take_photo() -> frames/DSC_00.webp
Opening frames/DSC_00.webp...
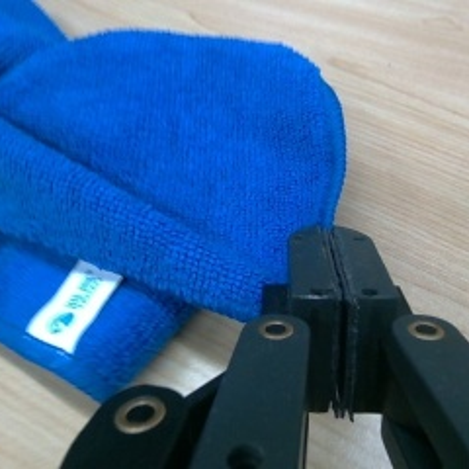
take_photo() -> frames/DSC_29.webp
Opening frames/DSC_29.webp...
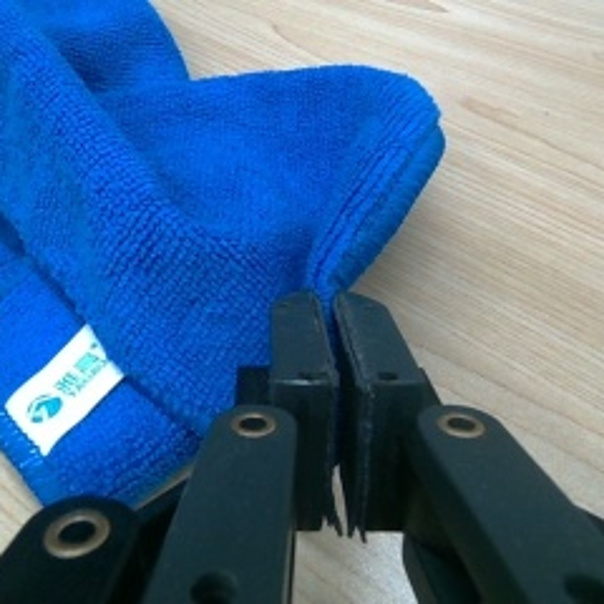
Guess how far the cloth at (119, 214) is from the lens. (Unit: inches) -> About 4.9 in
